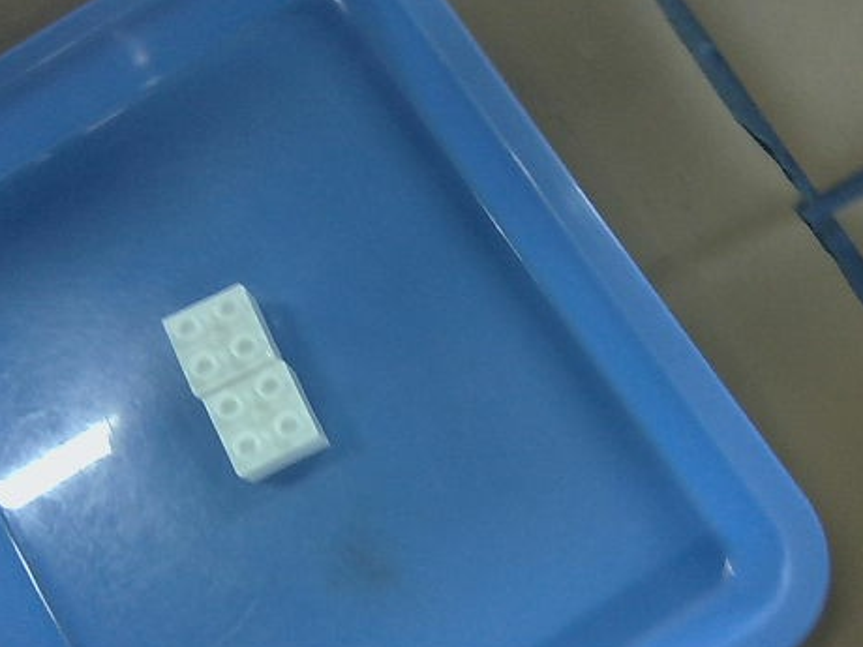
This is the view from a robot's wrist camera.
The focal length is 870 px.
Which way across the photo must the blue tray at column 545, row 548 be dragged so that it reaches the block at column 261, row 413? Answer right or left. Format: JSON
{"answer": "left"}
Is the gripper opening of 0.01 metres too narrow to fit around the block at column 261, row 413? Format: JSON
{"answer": true}
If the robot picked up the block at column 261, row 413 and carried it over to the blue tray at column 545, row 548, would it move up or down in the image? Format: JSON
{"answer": "down"}
